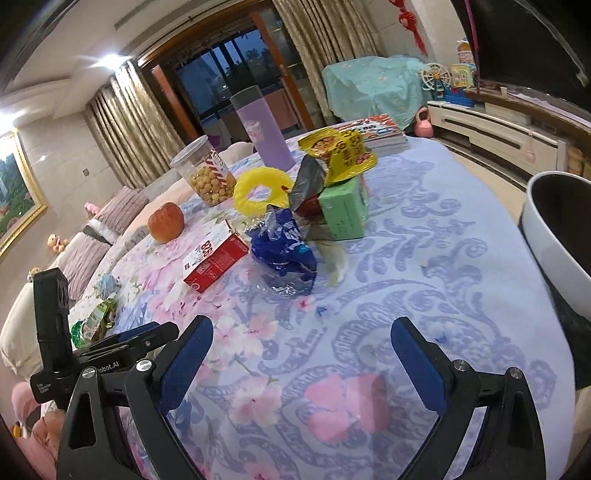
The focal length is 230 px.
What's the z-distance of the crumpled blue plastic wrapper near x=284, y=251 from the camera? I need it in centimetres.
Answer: 17.1 cm
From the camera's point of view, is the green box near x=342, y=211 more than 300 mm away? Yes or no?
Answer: no
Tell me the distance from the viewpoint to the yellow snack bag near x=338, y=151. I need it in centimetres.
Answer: 19.4 cm
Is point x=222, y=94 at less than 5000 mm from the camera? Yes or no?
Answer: yes
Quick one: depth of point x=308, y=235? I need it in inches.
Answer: 9.6 in
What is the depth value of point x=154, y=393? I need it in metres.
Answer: 0.054 m
